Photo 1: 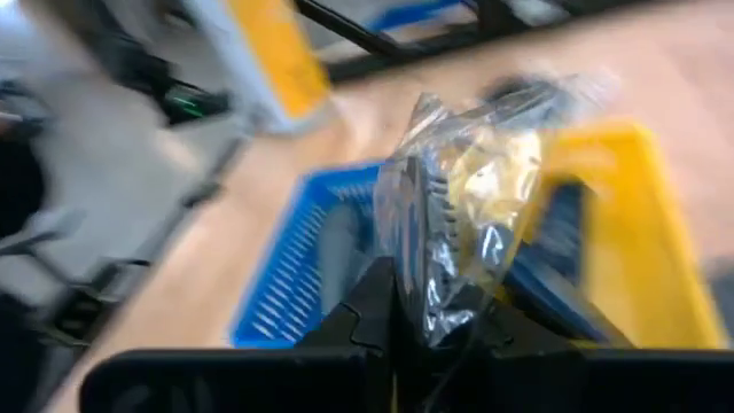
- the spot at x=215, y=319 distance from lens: 31.5 cm
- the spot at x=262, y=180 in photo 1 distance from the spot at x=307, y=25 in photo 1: 25.0 cm
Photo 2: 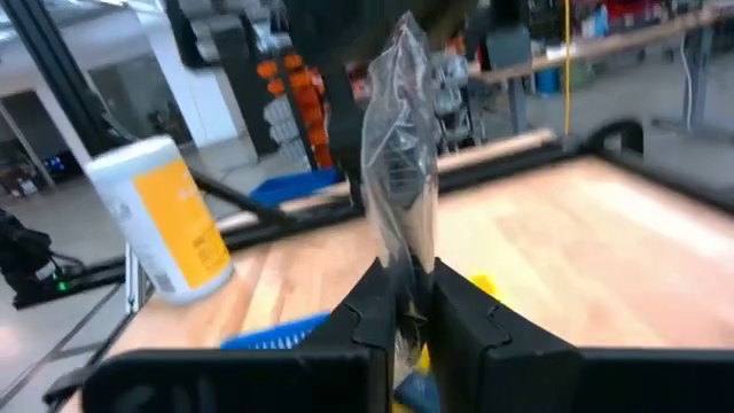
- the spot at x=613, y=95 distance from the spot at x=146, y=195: 421.0 cm
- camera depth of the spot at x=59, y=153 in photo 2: 451.9 cm
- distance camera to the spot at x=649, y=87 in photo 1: 32.5 cm
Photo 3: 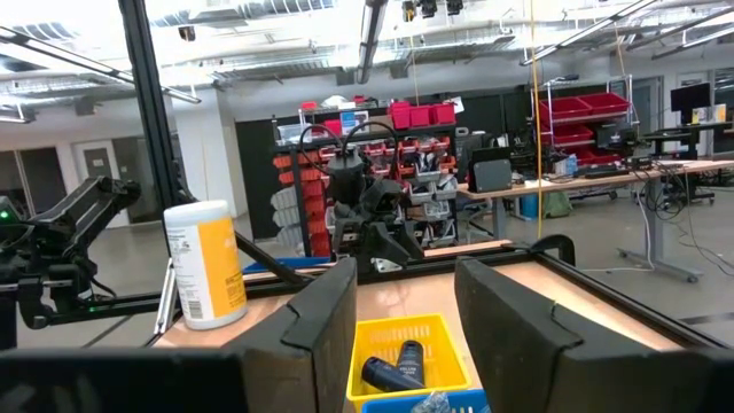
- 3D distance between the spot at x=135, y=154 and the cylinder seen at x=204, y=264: 537.1 cm
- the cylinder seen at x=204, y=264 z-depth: 61.8 cm
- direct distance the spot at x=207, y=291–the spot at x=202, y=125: 524.7 cm
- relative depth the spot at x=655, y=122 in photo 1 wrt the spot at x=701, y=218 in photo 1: 7.0 cm
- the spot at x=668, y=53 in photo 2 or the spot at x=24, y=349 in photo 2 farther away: the spot at x=668, y=53 in photo 2
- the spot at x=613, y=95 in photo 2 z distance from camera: 355.8 cm
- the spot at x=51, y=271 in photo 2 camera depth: 65.0 cm
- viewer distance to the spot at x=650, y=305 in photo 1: 18.1 cm
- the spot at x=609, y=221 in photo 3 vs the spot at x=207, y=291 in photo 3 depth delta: 342.8 cm
